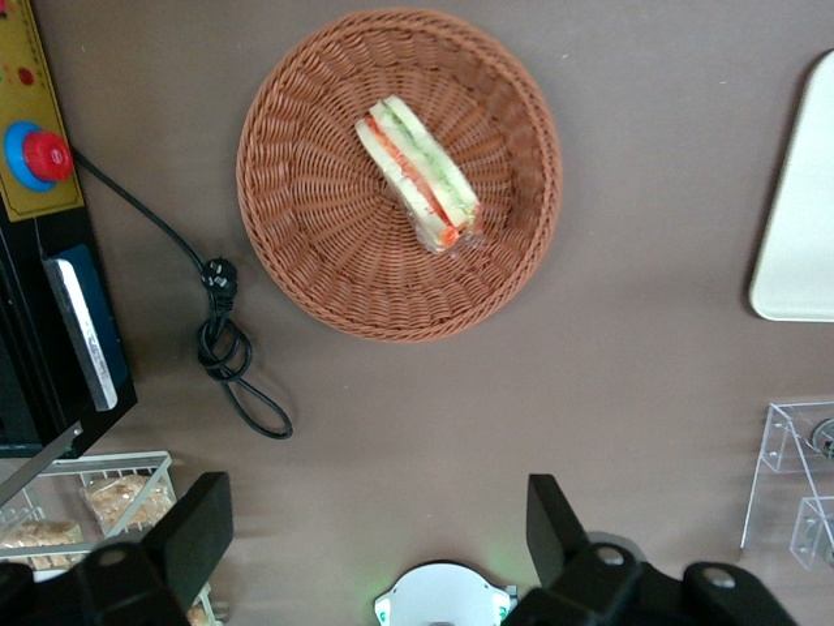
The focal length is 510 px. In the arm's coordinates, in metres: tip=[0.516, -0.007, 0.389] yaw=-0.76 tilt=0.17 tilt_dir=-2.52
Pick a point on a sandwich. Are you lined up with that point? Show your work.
Sandwich: at (435, 192)
Where the gripper would land: (417, 249)
Gap right in the image ~ 0.017 m
Gap up in the image ~ 0.066 m
Image right, in the arm's axes = (cos(yaw), sin(yaw)) = (cos(-0.76), sin(-0.76)) = (0.725, -0.689)
Image up, in the arm's axes = (-sin(yaw), cos(yaw)) = (0.689, 0.725)
Move = gap right * image right + gap up * image up = 0.017 * (0.725, -0.689) + 0.066 * (0.689, 0.725) = (0.058, 0.036) m
Goal = tip + move = (0.516, -0.007) + (0.058, 0.036) = (0.574, 0.029) m
Length of the move = sqrt(0.058**2 + 0.036**2) = 0.068 m
Lined up (within 0.02 m)? 0.068 >= 0.02, so no
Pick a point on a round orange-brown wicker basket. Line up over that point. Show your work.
Round orange-brown wicker basket: at (331, 234)
Where the gripper would land: (417, 249)
Gap right in the image ~ -0.087 m
Gap up in the image ~ 0.018 m
Image right, in the arm's axes = (cos(yaw), sin(yaw)) = (cos(-0.76), sin(-0.76)) = (0.725, -0.689)
Image up, in the arm's axes = (-sin(yaw), cos(yaw)) = (0.689, 0.725)
Move = gap right * image right + gap up * image up = -0.087 * (0.725, -0.689) + 0.018 * (0.689, 0.725) = (-0.051, 0.073) m
Goal = tip + move = (0.516, -0.007) + (-0.051, 0.073) = (0.465, 0.066) m
Length of the move = sqrt((-0.051)**2 + 0.073**2) = 0.089 m
Lined up already (within 0.02 m)? 0.089 >= 0.02, so no
